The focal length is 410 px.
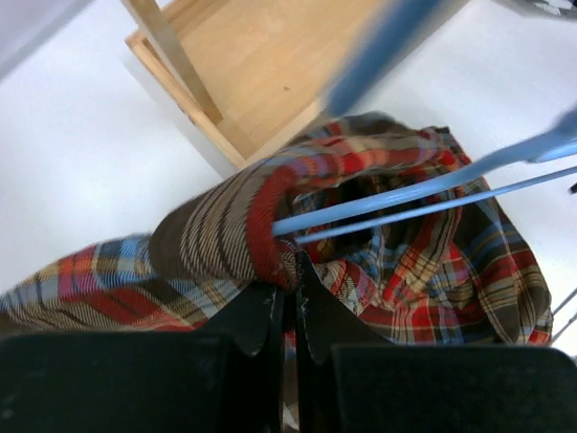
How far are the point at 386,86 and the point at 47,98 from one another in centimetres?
45.6

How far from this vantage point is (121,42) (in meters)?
0.556

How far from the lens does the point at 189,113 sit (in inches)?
18.79

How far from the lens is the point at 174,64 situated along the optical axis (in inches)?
14.65

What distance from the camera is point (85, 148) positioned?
533 mm

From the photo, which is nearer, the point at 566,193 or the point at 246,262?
the point at 246,262

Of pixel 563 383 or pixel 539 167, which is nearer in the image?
pixel 563 383

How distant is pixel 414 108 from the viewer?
50.3cm

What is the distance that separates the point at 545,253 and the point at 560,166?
105mm

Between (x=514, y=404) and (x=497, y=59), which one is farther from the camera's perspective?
(x=497, y=59)

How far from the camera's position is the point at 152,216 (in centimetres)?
50.9

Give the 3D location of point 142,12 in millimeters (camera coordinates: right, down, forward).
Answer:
(-109, -153, 301)

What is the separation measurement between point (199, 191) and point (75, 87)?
23.4 centimetres

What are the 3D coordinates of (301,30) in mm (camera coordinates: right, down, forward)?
(16, -242, 529)

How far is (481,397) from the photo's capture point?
31mm

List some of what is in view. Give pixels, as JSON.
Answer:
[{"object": "hanger", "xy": [419, 190]}, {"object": "shirt", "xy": [422, 265]}]

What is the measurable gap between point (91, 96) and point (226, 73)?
18.8 cm

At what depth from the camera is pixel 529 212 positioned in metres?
0.470
